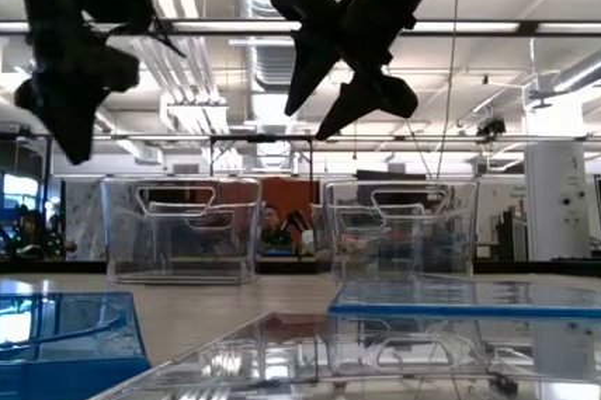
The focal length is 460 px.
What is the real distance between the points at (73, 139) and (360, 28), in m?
0.31
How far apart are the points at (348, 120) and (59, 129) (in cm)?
31.5
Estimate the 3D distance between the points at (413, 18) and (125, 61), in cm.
28.3
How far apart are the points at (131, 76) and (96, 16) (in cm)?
8.4
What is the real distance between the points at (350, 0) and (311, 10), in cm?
10.0
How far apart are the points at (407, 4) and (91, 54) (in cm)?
30.0
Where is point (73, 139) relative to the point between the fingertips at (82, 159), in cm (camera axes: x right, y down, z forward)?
-0.1, -1.9, -2.0
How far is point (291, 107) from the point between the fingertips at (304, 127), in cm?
3.0
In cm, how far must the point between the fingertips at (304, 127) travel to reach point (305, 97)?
3.6
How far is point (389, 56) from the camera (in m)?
0.44
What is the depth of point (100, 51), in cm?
43.4
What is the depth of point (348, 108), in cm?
46.5
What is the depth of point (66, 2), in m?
0.48
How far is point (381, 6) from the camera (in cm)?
42.5
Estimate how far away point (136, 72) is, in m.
0.54
